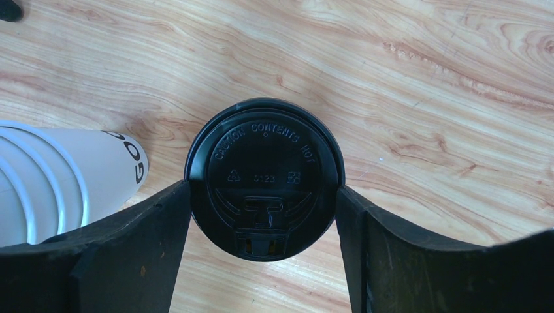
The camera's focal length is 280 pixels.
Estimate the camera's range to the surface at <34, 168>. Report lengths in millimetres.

132

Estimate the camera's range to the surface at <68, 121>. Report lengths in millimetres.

257

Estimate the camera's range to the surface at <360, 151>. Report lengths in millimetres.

262

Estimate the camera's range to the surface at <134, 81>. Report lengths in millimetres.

252

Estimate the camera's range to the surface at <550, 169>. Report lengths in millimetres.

265

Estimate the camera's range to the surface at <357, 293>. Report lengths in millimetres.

105

